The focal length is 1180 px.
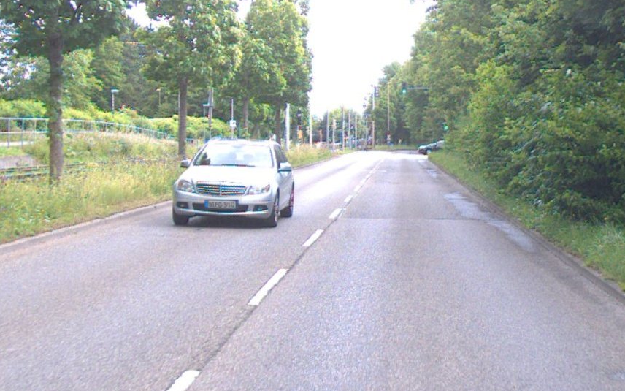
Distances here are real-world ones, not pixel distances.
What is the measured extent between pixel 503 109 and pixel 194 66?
11.3m

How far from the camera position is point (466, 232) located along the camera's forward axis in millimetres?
19693

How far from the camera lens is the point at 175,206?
25395 mm

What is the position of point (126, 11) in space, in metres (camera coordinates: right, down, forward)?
(-3.38, -3.21, 21.91)

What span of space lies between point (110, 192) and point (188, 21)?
1320 cm

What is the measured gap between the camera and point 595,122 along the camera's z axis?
16.0m

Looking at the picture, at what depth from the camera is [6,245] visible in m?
15.4

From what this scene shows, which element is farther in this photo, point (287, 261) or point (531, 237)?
point (531, 237)

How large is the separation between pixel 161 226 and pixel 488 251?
19.8 ft

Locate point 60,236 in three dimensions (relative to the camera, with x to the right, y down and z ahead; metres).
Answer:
(-3.58, 0.54, 17.34)

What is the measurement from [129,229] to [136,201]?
17.3 feet

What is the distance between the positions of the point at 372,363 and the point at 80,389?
1937 mm

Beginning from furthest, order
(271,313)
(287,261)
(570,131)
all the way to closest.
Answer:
(570,131), (287,261), (271,313)

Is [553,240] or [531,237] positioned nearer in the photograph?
[553,240]

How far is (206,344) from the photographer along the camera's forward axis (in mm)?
8866

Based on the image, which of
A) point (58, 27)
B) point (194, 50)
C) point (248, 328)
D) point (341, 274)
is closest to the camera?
point (248, 328)

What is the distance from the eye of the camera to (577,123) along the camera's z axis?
16489 mm

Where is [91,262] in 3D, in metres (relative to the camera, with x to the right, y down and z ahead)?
(-2.61, 0.75, 14.40)

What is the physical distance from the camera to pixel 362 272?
13.6 m

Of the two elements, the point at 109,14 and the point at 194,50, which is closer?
the point at 109,14

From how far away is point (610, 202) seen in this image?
16.6m

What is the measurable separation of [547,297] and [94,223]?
9.63 metres

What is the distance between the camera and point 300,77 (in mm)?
60099
